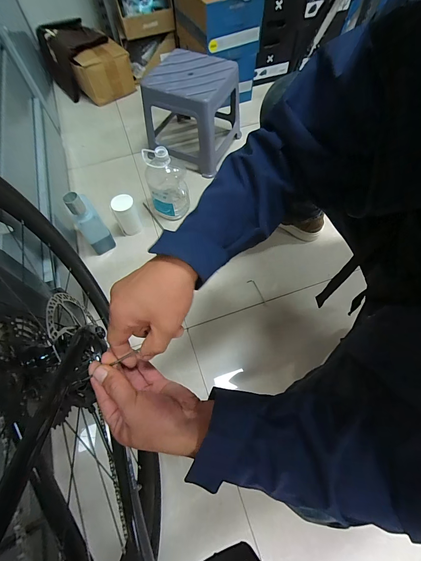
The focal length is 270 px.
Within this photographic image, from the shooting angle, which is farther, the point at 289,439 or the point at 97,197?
the point at 97,197

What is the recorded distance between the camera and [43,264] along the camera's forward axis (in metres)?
0.599

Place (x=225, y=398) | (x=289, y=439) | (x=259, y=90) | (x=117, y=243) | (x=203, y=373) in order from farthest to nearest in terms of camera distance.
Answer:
(x=259, y=90), (x=117, y=243), (x=203, y=373), (x=225, y=398), (x=289, y=439)

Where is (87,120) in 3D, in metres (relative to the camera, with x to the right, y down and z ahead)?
(-0.530, -0.692, 1.148)

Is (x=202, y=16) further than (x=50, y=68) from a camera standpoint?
No

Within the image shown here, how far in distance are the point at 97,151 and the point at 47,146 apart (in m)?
0.233

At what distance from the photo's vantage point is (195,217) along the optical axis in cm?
30.7

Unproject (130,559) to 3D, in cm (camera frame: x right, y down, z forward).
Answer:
(-10.5, 36.7, 34.8)

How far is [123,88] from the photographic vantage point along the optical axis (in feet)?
3.906

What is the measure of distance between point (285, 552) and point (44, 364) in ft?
2.063

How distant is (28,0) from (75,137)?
0.537 metres

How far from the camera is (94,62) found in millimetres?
1075

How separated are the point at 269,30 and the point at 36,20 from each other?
964 millimetres

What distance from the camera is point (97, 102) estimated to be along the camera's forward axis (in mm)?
1206

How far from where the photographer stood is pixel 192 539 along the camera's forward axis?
56.0 cm

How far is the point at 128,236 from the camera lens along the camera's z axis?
886 millimetres

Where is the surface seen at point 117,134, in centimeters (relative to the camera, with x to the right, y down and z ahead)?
(-40.6, -63.6, 115.7)

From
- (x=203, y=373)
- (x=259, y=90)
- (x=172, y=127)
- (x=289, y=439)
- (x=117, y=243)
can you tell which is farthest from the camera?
(x=259, y=90)

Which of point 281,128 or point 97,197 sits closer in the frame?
point 281,128

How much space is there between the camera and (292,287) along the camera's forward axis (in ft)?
2.690

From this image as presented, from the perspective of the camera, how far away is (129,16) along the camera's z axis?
1.063 m

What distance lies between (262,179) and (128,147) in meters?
1.017

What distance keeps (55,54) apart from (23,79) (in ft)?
1.224
